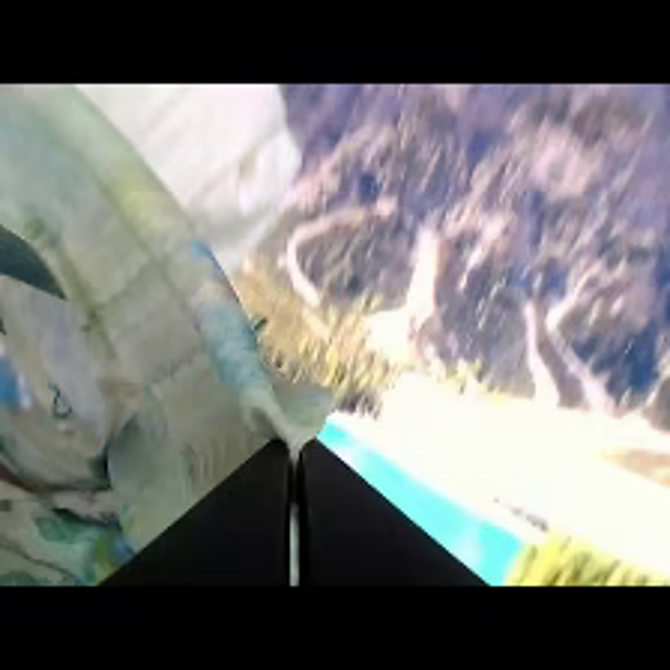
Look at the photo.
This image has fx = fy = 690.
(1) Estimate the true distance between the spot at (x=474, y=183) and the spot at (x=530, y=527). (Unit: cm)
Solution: 29 cm
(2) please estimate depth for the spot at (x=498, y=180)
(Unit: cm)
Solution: 60 cm
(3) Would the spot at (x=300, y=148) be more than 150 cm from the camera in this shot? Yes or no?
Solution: no
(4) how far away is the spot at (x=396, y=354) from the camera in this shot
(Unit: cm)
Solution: 56 cm
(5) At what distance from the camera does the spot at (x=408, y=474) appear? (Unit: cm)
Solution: 52 cm
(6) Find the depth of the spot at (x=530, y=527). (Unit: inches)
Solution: 20 in
